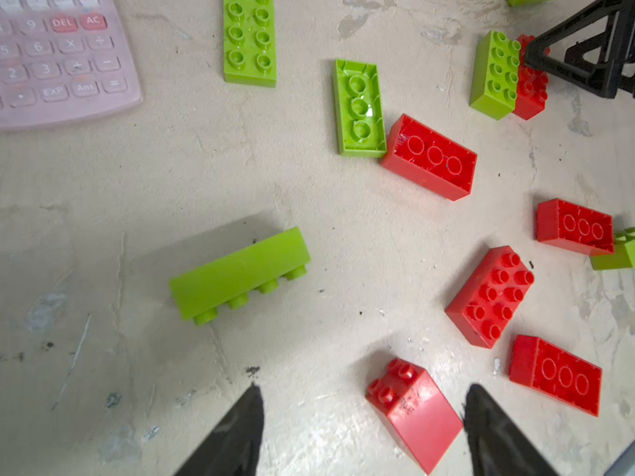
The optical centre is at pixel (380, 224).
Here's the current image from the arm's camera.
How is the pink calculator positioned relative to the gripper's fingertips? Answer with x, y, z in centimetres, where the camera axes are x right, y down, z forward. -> (-16.8, -14.0, 6.3)
